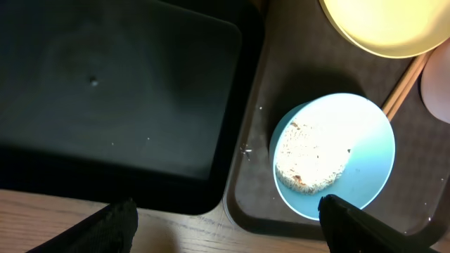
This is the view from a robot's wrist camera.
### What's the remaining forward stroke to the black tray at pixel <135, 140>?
Approximately 12.2 centimetres.

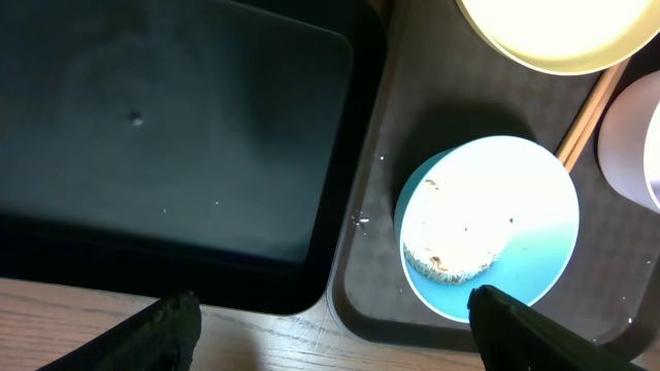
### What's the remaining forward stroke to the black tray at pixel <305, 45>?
Approximately 16.0 centimetres.

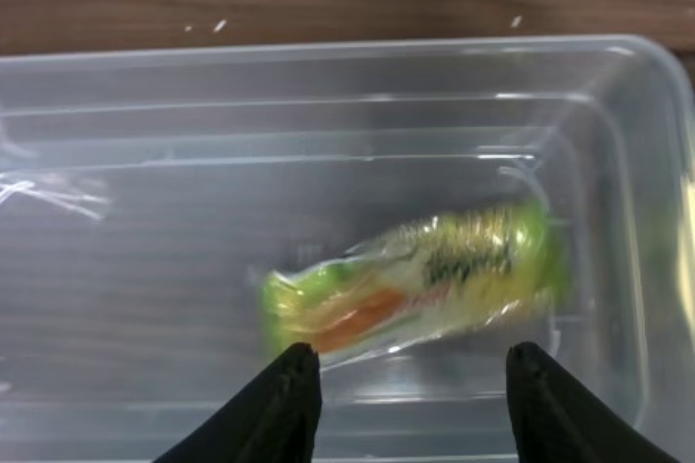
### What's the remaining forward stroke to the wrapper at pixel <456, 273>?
Approximately 10.9 centimetres.

